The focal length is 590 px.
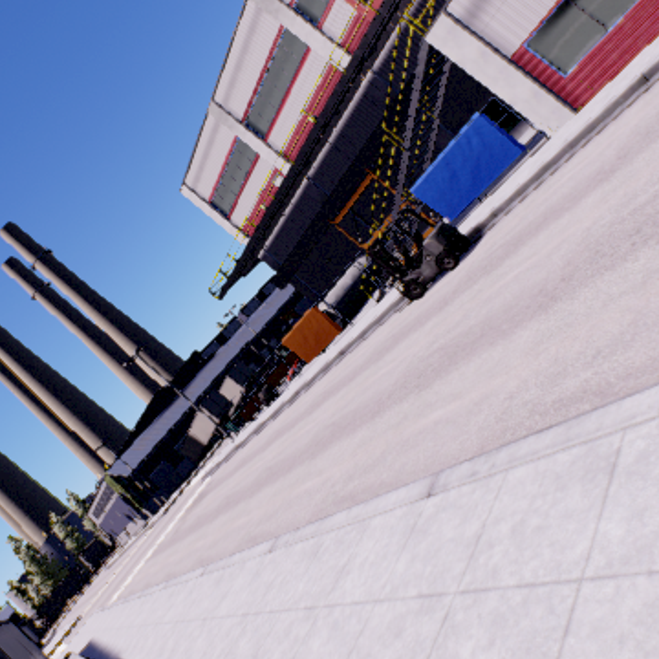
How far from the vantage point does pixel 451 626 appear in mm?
4586

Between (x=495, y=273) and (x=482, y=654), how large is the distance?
9794 mm

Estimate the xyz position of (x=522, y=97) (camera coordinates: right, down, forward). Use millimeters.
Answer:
(5645, -7028, 18305)

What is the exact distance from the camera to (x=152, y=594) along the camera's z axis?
65.3 ft

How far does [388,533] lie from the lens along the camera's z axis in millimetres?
6795

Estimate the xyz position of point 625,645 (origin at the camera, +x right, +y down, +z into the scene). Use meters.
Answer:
(1.45, 1.58, 3.28)

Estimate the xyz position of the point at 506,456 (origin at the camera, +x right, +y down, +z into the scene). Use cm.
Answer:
(157, 115, 577)

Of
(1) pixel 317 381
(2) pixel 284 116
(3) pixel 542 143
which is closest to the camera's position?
(3) pixel 542 143

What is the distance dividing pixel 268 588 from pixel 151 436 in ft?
218

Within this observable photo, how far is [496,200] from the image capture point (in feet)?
60.7

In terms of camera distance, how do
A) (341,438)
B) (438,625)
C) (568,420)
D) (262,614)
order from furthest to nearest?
(341,438), (262,614), (568,420), (438,625)

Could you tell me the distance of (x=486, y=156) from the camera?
66.0 ft

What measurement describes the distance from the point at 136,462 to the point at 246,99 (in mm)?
47936

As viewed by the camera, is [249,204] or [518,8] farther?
[249,204]

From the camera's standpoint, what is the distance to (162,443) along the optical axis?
245 ft

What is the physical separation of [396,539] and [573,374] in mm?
2549

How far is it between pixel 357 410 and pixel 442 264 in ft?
18.5

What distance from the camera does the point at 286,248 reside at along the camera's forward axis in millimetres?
40322

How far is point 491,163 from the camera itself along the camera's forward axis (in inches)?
796

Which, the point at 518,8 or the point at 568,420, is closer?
the point at 568,420

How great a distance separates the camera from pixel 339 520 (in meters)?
8.51

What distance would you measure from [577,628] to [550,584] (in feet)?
1.49

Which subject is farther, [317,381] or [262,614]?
[317,381]
